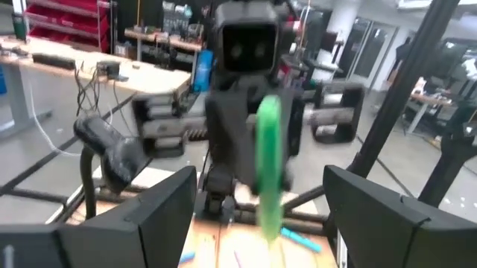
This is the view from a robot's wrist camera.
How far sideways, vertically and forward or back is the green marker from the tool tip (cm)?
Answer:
0.4 cm right, 0.8 cm up, 1.1 cm forward.
